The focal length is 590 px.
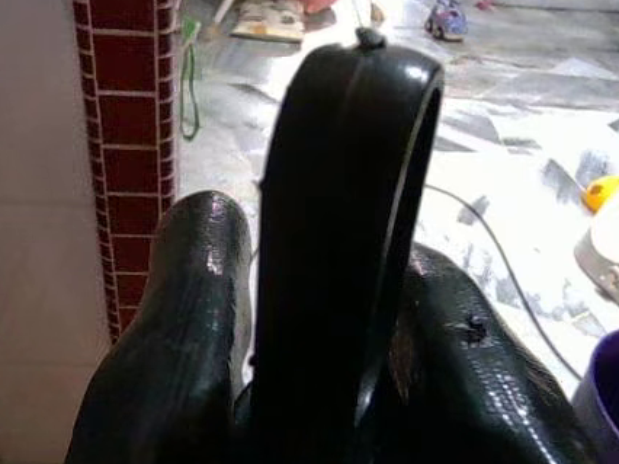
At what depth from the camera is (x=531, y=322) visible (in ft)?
3.936

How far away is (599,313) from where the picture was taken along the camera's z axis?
1.244m

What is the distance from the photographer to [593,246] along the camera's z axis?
1.310 m

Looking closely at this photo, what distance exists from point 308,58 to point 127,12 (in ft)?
1.288

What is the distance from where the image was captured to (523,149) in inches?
68.34

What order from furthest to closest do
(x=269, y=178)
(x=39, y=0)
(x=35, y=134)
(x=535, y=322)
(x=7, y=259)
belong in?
(x=535, y=322) > (x=7, y=259) > (x=35, y=134) > (x=39, y=0) > (x=269, y=178)

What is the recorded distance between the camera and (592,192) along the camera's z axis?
5.047ft

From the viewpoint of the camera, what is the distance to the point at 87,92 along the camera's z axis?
1.465 ft

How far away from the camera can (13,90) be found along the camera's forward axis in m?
0.442

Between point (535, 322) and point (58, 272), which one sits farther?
point (535, 322)

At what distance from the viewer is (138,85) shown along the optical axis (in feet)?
1.467

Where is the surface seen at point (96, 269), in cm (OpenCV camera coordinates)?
(-21.5, 3.8, 58.0)

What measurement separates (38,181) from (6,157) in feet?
0.108

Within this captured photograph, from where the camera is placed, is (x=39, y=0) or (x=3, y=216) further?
(x=3, y=216)

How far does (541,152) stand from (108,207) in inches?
58.98

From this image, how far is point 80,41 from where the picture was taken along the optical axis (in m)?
0.419

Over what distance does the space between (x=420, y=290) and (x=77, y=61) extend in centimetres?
42.7

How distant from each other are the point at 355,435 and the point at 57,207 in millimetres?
513

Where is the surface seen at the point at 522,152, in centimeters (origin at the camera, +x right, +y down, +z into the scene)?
(60.5, -23.0, 172.7)

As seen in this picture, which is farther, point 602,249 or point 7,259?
point 602,249

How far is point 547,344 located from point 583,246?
30.5 cm

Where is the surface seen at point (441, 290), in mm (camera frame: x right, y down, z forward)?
(15, 7, 71)

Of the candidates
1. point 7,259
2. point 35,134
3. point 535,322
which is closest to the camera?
point 35,134
